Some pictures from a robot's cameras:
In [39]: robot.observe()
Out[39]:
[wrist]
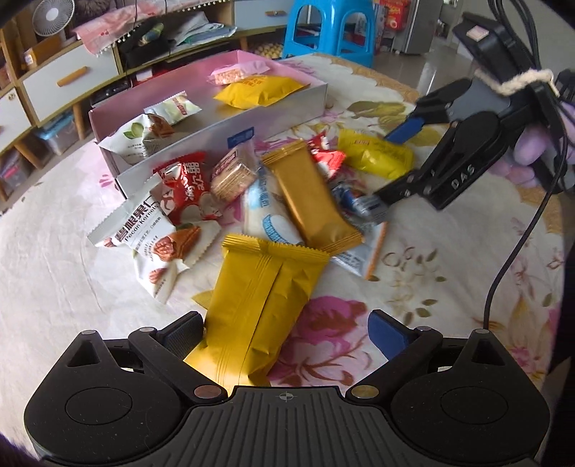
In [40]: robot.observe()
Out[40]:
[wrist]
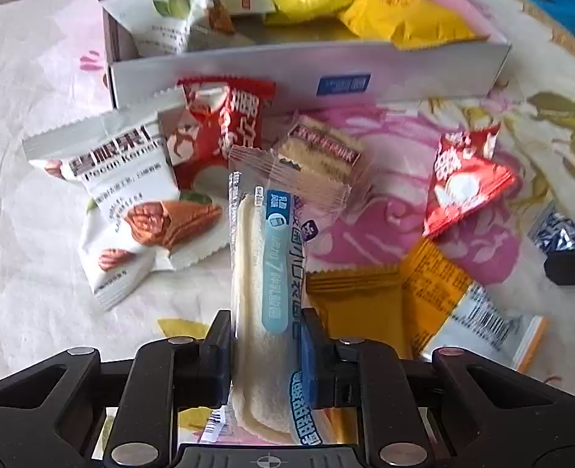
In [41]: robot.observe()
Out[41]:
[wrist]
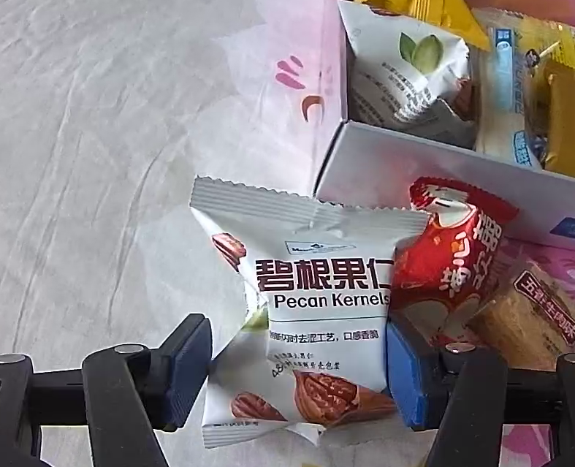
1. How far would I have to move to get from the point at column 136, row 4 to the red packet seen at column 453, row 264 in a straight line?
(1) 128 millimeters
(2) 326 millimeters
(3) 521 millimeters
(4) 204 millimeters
(4)
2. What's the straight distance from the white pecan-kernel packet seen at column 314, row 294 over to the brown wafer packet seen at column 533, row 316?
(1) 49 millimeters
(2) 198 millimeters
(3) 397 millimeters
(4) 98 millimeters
(4)
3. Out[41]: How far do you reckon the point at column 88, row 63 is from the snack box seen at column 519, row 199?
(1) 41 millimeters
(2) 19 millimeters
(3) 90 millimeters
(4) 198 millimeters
(4)
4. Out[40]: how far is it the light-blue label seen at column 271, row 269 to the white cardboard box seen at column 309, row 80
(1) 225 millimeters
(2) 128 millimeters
(2)
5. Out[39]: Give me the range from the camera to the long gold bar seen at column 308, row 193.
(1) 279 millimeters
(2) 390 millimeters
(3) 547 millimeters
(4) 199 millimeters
(4)
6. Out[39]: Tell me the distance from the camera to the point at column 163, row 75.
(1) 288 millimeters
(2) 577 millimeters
(1)
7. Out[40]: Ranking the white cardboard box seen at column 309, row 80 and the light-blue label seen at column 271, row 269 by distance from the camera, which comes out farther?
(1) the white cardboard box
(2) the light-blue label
(1)
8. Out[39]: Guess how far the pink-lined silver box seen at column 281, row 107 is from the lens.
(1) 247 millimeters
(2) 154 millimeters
(1)
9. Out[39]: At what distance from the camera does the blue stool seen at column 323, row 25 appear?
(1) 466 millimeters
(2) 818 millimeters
(2)
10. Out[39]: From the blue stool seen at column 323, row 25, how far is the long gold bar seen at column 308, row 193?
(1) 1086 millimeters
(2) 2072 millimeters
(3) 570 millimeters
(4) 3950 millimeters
(1)
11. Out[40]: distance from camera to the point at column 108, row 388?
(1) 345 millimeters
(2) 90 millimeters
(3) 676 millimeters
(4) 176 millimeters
(2)
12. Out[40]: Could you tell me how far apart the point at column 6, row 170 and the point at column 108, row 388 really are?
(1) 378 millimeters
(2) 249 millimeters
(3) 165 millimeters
(3)
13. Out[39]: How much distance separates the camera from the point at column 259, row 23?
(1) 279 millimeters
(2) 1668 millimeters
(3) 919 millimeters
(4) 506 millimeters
(3)
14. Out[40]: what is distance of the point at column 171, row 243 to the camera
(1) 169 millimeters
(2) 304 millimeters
(1)
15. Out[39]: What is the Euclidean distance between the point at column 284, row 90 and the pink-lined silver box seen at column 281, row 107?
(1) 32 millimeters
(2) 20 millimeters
(2)
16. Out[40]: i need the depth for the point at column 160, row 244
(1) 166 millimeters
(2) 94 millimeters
(1)
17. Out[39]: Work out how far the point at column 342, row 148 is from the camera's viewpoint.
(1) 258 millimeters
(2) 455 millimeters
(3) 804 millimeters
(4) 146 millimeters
(1)
